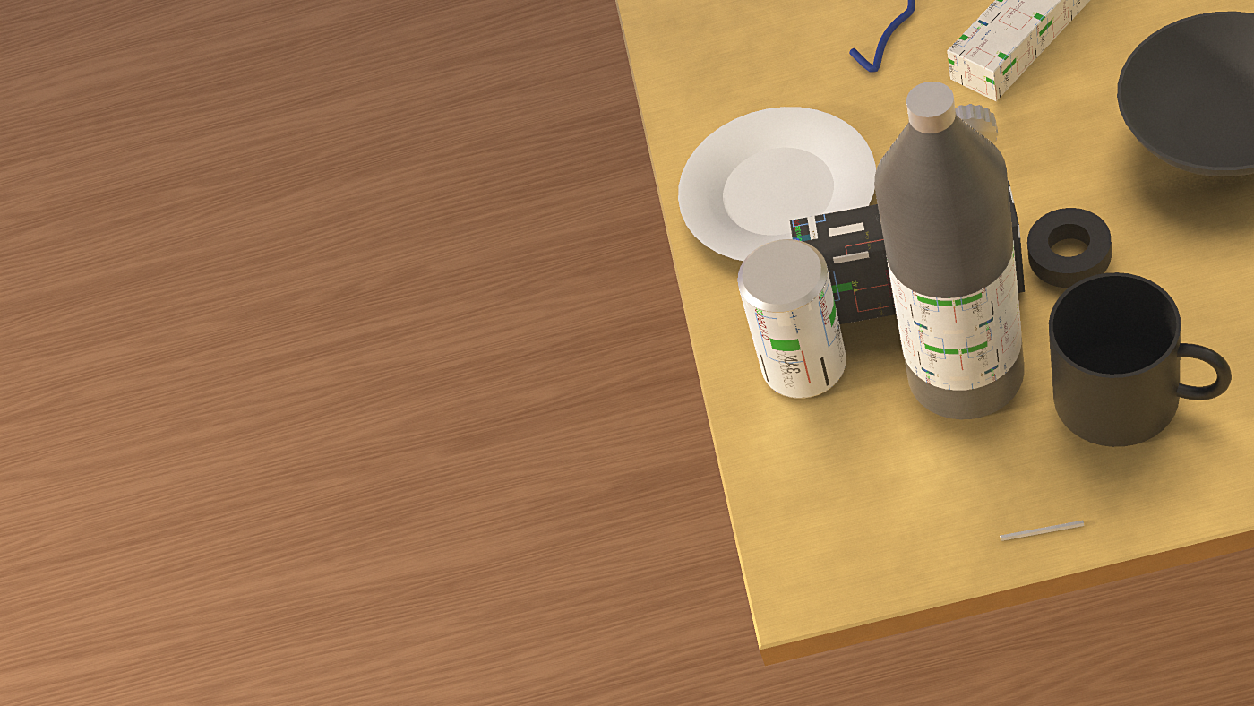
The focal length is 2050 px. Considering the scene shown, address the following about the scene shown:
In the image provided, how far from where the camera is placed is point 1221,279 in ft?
5.102

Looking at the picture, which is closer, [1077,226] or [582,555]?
[1077,226]

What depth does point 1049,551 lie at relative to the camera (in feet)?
4.774

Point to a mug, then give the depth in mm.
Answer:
(1119,343), 1535 mm

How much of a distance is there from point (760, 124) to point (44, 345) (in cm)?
152.7

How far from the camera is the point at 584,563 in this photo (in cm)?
252.3

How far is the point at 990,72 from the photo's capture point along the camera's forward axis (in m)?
1.673

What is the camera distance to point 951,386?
149.8 centimetres

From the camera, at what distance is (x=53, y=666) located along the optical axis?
8.526 ft

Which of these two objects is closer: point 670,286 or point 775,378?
point 775,378

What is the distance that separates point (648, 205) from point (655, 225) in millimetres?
37

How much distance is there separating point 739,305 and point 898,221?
0.969 ft

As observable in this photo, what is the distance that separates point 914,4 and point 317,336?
1.273 metres

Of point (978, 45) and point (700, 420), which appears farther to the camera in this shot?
point (700, 420)

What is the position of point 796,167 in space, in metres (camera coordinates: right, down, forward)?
(0.141, -0.153, 1.698)

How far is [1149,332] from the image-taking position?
1.506 meters

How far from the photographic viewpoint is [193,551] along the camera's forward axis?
265.5 cm

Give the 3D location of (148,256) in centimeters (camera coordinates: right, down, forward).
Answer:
(-69.3, -13.9, 296.8)
